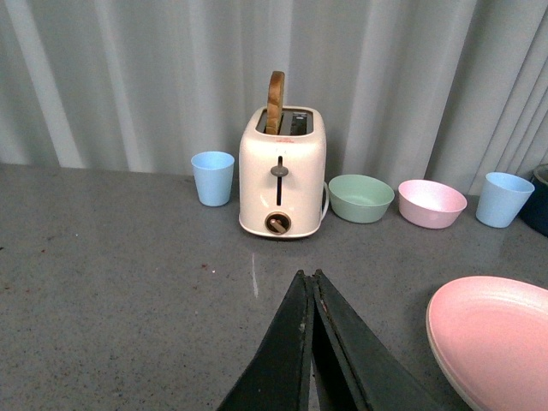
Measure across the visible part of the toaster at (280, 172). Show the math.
Physical size ≈ 12.4 cm
Edges: (239, 172), (324, 172)
Size in pixels = 324 - 239 = 85 px
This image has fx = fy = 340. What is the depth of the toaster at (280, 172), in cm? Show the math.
Distance from the camera = focal length × physical size / size in pixels = 340 × 12.4 / 85 = 49.6 cm
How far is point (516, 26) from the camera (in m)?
0.53
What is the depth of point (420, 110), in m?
0.62
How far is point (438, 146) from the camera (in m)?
0.71
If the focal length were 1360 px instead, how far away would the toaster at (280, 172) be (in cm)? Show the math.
Distance from the camera = focal length × physical size / size in pixels = 1360 × 12.4 / 85 = 198.4 cm
